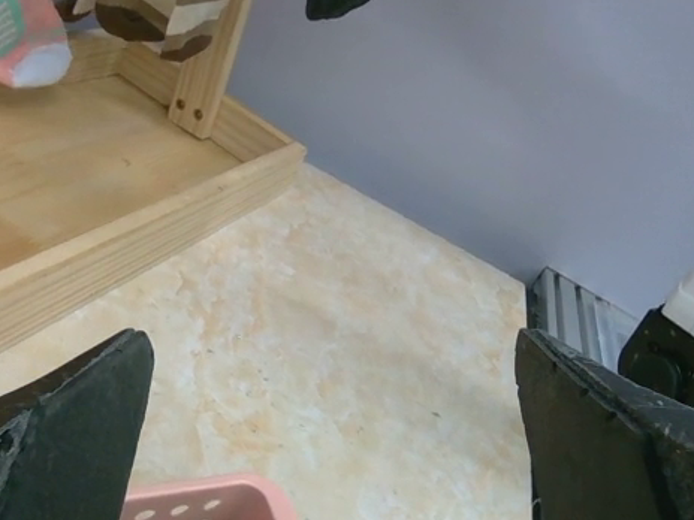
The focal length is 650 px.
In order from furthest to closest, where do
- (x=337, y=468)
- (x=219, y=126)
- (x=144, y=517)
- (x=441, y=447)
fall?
(x=219, y=126)
(x=441, y=447)
(x=337, y=468)
(x=144, y=517)

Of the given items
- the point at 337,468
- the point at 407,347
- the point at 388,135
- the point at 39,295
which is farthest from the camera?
the point at 388,135

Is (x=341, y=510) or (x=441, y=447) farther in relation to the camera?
(x=441, y=447)

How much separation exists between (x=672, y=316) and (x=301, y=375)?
0.871ft

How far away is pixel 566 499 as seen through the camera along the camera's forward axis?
116mm

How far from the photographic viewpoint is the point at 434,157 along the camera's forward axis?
77.8 cm

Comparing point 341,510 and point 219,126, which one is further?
point 219,126

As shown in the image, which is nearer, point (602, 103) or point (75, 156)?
point (75, 156)

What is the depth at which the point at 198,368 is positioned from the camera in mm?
427

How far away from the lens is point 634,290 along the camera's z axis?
79.2cm

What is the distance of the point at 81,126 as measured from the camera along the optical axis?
57.1 cm

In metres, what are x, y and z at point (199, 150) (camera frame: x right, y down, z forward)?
(-0.146, -0.108, 0.634)

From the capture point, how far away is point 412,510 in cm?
41.9

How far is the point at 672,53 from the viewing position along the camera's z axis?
669mm

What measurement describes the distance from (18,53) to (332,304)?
326mm

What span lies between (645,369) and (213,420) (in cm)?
30.5

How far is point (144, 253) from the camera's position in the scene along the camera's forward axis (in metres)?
0.45

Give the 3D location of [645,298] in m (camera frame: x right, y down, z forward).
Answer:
(0.362, 0.046, 0.793)

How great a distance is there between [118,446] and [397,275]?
519mm

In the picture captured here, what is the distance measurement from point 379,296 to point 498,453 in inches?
6.76

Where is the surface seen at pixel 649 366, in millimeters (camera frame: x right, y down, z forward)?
(215, 76, 464)

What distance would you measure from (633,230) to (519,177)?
0.15 meters

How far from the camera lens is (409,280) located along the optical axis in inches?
25.09
